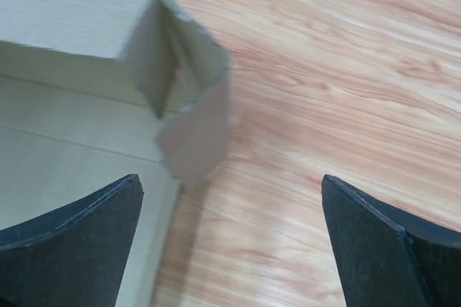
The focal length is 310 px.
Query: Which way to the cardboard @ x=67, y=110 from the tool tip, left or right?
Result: Left
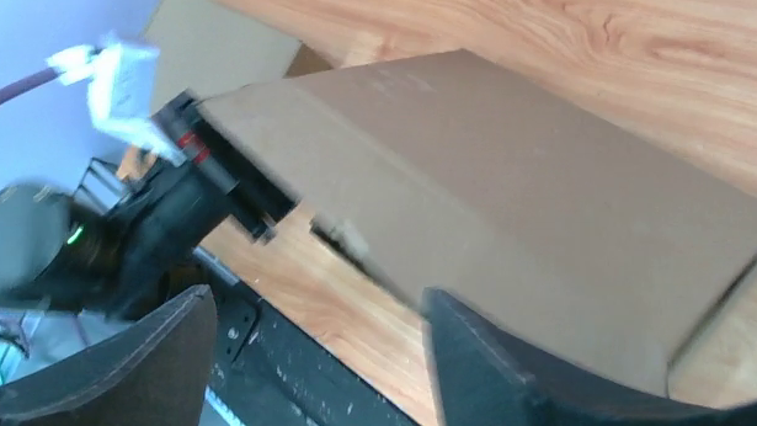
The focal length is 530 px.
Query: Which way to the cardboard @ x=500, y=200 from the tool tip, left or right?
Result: Right
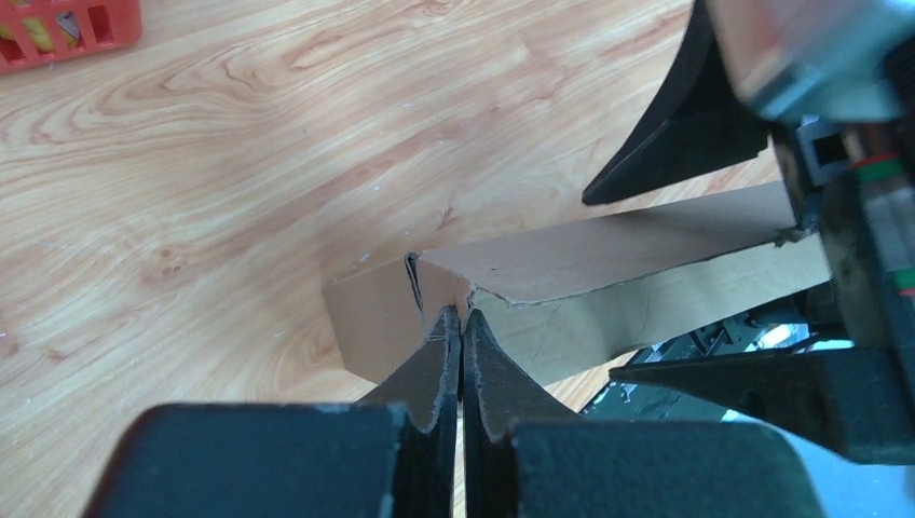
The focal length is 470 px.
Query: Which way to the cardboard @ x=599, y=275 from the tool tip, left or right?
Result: Right
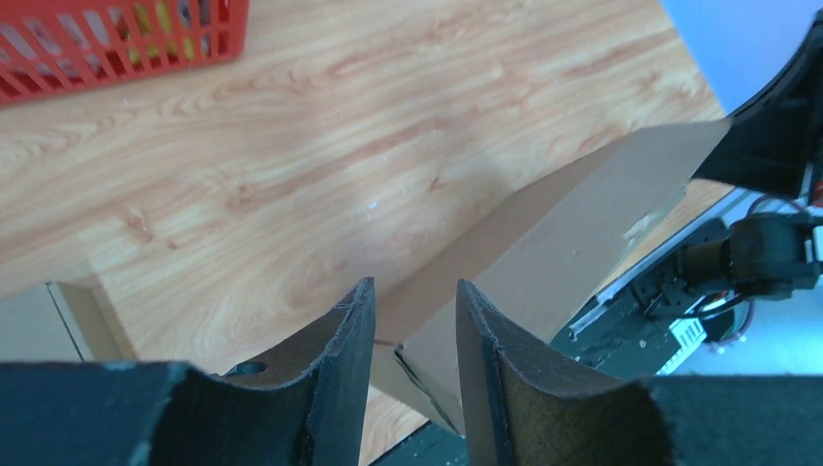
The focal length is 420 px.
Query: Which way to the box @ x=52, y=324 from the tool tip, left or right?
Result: Left
